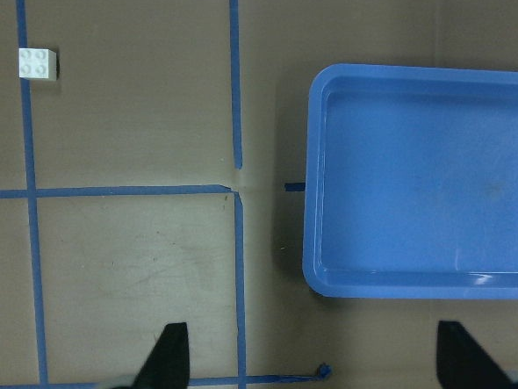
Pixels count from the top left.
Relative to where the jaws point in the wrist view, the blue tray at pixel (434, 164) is 0.038 m up.
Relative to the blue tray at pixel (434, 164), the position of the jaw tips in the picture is lower.
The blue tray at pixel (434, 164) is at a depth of 0.496 m.
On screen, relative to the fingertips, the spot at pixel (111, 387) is lower.
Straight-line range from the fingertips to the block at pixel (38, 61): 0.446 m.
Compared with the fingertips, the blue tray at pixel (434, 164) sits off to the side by 0.169 m right.
